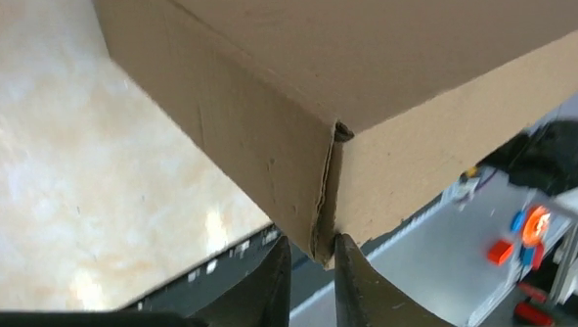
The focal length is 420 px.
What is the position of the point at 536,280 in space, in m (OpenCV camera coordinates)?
(0.733, 0.345, 1.182)

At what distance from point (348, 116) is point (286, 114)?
0.02 meters

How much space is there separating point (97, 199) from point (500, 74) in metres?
0.24

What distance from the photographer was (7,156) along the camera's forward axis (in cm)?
23.9

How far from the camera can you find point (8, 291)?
0.865 feet

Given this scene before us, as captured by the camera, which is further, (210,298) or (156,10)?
(210,298)

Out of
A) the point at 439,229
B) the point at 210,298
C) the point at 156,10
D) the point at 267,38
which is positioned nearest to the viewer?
the point at 267,38

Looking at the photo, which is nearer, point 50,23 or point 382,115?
point 382,115

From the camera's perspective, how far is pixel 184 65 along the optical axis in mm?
170

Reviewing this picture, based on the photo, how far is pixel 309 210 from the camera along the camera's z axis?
0.14 m

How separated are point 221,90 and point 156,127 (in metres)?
0.15

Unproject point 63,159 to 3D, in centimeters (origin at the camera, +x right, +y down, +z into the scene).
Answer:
(-13.3, -0.2, 25.8)

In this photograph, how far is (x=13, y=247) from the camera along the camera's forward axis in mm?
257

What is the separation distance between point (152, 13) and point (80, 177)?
0.446ft

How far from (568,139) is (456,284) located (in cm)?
37.6

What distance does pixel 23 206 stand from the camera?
0.25m

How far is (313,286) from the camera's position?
45.7 cm

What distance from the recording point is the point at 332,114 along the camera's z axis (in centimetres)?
11.7

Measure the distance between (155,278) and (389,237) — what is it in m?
0.31

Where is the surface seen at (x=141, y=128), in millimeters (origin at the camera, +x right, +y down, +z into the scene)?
(-95, -22, 282)

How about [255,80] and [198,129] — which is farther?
[198,129]

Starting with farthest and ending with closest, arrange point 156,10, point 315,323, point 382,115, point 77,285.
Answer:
point 315,323 > point 77,285 > point 156,10 > point 382,115

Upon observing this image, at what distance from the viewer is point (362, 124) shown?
116mm
